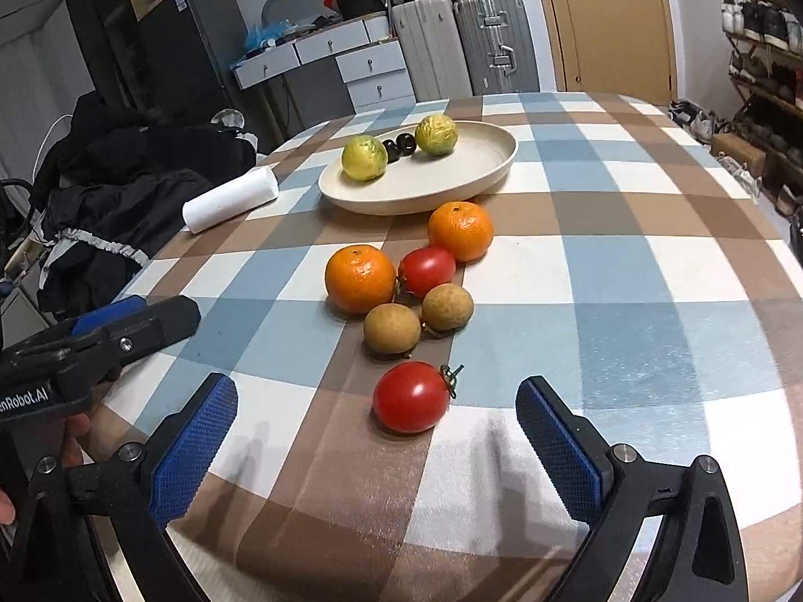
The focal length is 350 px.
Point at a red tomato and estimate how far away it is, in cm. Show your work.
Pixel: (426, 268)
Opposite edges: (401, 284), (451, 254)
Size in the image = sqrt((451 - 401)^2 + (284 - 254)^2) = 58 px
Physical size: about 3.3 cm
Depth = focal length * physical size / size in the image = 350 * 3.3 / 58 = 19.9 cm
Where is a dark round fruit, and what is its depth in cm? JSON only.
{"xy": [404, 141], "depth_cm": 37.0}
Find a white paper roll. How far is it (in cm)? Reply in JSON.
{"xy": [254, 189], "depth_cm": 38.3}
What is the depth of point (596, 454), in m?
0.063
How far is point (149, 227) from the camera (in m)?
0.603
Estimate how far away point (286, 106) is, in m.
2.147
